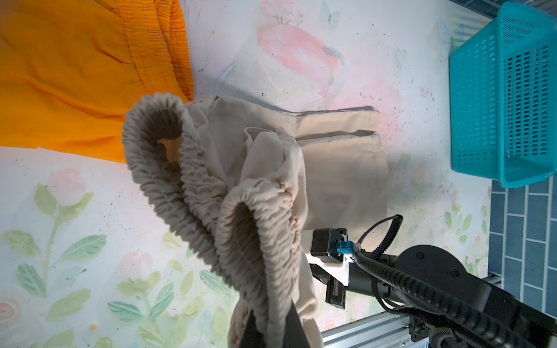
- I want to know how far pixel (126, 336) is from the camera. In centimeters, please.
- ~29.0cm
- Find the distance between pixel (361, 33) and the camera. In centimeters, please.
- ~41.0cm
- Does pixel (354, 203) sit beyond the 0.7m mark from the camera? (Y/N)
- N
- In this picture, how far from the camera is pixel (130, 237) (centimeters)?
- ~28.5cm
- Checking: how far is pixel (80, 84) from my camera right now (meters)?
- ~0.225m
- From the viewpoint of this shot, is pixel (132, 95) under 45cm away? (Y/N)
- Y
